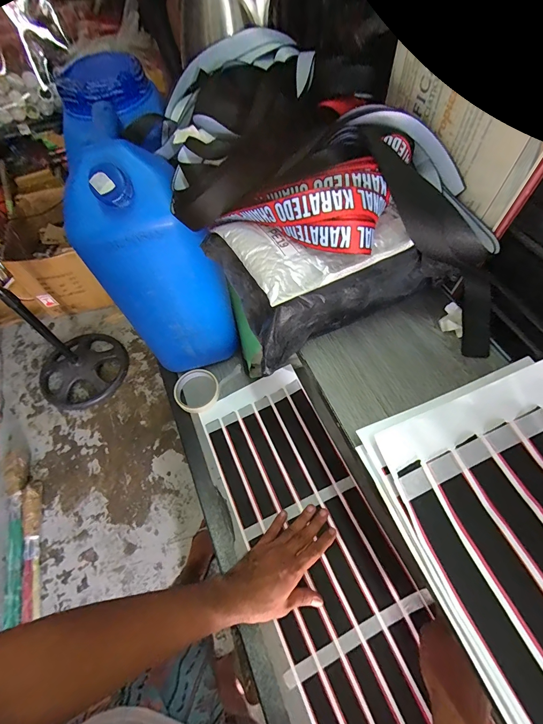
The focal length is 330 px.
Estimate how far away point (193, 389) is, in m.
0.66
